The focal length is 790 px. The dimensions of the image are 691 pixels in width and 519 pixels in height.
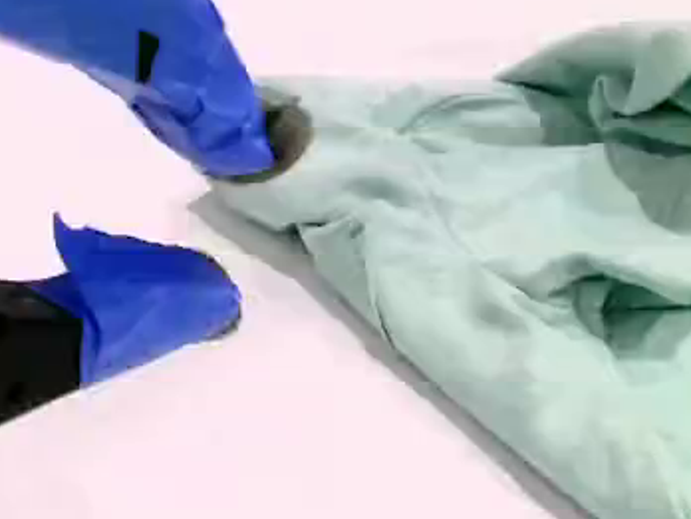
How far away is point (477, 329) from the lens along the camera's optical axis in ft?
0.461

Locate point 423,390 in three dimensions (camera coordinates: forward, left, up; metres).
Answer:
(0.144, -0.014, -0.024)

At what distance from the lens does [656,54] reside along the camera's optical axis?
0.187m

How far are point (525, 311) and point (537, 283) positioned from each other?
0.036 ft

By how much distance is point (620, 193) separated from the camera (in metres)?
0.184

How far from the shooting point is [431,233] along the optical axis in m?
0.173

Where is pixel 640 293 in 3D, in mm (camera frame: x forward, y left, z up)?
(152, -55, -7)

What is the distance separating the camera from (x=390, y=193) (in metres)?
0.190

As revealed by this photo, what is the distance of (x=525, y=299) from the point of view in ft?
0.481

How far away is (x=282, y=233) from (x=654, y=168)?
3.59 inches

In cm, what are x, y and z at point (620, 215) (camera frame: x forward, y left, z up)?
(17.7, -5.9, 0.9)

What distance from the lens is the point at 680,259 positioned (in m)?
0.155

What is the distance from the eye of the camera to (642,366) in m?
0.137

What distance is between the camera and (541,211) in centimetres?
18.1
